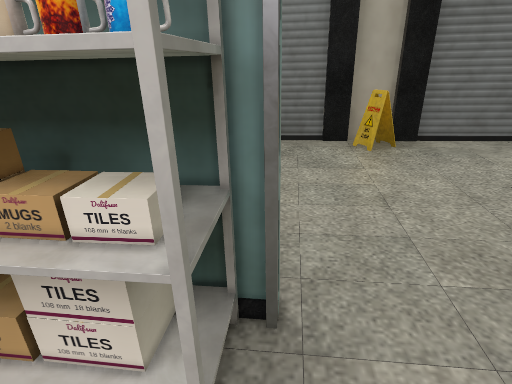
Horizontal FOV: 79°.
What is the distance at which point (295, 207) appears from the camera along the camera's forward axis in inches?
82.18

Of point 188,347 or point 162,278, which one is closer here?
point 162,278

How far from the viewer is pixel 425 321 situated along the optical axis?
3.798ft

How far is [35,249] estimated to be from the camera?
660mm

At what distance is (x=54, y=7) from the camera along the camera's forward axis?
54.3cm

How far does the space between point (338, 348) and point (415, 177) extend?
1.944 metres

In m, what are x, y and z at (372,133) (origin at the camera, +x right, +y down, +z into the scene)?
(1.245, -0.625, 3.308)

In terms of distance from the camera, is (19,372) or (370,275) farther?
(370,275)

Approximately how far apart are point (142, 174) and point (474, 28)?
154.31 inches

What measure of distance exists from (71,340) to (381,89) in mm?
3734

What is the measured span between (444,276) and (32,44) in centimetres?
161.8

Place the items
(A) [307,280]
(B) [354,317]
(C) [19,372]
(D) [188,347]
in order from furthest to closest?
(A) [307,280] > (B) [354,317] > (C) [19,372] > (D) [188,347]

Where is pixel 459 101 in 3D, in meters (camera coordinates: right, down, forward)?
(2.306, -1.025, 3.506)

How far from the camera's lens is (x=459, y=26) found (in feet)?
10.617

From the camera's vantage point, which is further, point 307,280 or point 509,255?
point 509,255

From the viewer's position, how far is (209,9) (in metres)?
0.767

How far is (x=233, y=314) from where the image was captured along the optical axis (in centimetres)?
114.4

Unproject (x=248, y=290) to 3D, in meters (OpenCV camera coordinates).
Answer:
(-0.028, 0.366, 1.150)

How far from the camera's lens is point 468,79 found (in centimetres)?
341.1

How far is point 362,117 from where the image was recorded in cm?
373.0

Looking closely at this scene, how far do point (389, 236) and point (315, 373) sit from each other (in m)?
0.983

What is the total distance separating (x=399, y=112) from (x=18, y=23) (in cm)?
370.5

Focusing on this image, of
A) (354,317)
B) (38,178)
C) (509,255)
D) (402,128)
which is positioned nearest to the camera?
(38,178)
